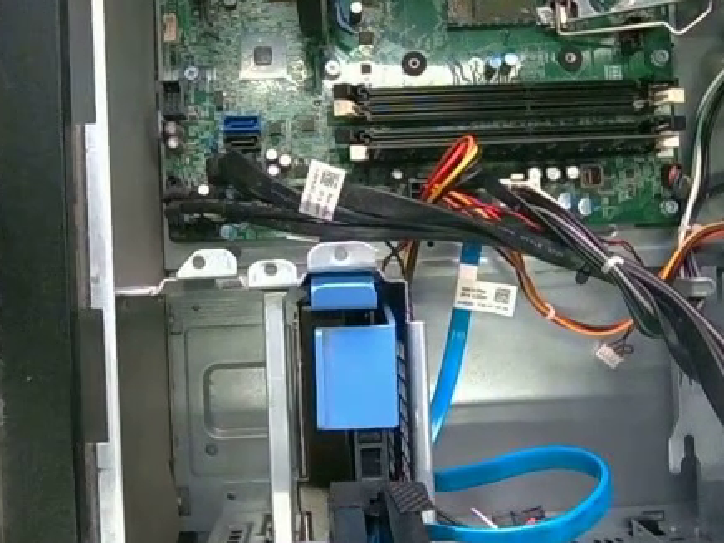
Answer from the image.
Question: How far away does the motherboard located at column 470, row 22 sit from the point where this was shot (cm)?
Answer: Around 31.1 cm.

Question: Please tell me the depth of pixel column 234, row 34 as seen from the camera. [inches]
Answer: Approximately 12.0 in.

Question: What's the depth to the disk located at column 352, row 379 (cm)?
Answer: I'd say 16.7 cm.

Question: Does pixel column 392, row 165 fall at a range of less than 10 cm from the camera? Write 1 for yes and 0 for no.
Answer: 0

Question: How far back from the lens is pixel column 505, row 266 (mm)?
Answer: Somewhere near 305 mm.

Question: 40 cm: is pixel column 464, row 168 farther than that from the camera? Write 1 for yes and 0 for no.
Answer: 0

